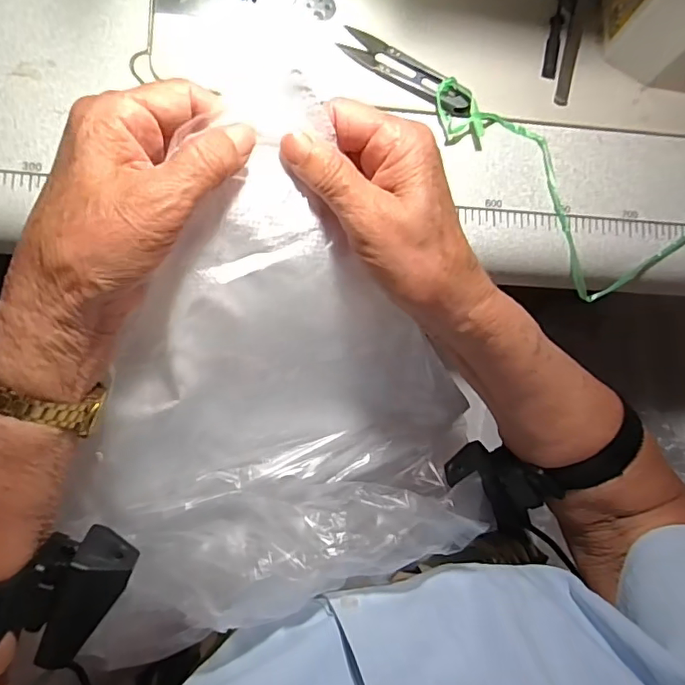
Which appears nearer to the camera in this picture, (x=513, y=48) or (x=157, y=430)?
(x=157, y=430)

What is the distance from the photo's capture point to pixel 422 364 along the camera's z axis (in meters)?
0.334

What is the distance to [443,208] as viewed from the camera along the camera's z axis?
24.1 cm

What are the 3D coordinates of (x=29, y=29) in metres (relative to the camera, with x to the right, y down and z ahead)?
(-0.201, -0.200, 0.334)

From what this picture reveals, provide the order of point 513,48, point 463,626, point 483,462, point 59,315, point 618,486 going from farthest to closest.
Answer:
point 513,48 > point 483,462 > point 618,486 > point 463,626 > point 59,315

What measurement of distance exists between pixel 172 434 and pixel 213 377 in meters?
0.039

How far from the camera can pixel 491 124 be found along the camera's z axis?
0.369 meters

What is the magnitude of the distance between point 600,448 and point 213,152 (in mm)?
256

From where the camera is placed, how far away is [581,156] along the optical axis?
372mm

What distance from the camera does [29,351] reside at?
19.8 cm

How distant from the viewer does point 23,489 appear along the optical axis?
0.695 ft

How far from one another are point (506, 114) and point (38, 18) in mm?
317

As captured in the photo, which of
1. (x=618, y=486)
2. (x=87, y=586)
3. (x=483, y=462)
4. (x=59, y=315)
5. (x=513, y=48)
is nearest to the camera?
(x=59, y=315)

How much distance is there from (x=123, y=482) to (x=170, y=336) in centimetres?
9.5

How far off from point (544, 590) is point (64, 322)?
0.283 metres

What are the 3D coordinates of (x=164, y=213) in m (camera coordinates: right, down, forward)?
(-0.069, -0.049, 0.199)

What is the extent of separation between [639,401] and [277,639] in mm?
562

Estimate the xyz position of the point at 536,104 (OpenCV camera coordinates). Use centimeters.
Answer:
(13.7, -16.8, 37.7)

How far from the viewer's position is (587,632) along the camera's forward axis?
250 millimetres

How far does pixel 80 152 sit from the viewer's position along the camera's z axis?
19.4 centimetres

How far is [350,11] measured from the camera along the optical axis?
0.369 metres

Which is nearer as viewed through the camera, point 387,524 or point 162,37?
point 387,524

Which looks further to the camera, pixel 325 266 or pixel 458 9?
pixel 458 9
